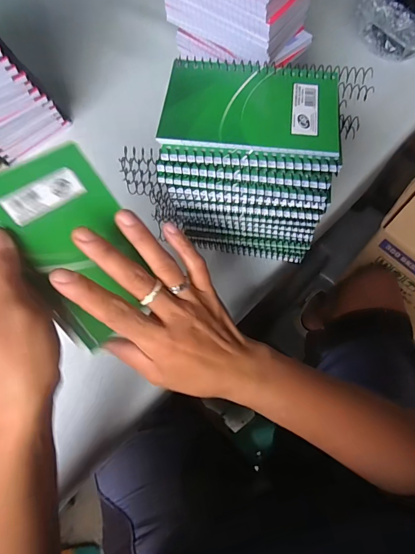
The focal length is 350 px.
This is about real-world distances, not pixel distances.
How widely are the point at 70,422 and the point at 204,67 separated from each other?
0.342 metres

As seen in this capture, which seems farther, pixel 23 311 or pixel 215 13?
pixel 215 13

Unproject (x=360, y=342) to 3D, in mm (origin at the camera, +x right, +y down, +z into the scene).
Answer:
(220, 92, 494)

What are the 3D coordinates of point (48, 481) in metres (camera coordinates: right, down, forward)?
(-0.105, 0.137, 0.257)

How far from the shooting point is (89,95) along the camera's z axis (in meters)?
0.494

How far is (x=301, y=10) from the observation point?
35.1 centimetres

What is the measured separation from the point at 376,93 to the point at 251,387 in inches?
18.47

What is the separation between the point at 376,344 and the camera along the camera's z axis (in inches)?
18.63

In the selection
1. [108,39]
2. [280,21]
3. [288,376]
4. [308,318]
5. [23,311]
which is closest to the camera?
[23,311]

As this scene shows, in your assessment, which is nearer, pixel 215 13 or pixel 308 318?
pixel 215 13

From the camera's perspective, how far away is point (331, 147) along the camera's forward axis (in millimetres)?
240

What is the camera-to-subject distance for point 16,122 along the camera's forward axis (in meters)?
0.422

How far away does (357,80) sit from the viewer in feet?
1.651

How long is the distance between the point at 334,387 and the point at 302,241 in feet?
0.453

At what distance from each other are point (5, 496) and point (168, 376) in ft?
0.368

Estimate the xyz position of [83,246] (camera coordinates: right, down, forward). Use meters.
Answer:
(-0.077, -0.020, 0.232)

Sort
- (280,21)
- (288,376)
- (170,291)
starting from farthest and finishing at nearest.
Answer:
(280,21), (288,376), (170,291)

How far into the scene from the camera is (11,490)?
0.738 feet

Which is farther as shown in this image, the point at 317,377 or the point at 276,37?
the point at 276,37

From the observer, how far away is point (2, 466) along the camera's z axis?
0.219m

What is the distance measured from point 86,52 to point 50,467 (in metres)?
0.533

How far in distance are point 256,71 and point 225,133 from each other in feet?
0.215

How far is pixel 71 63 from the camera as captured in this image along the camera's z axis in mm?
509
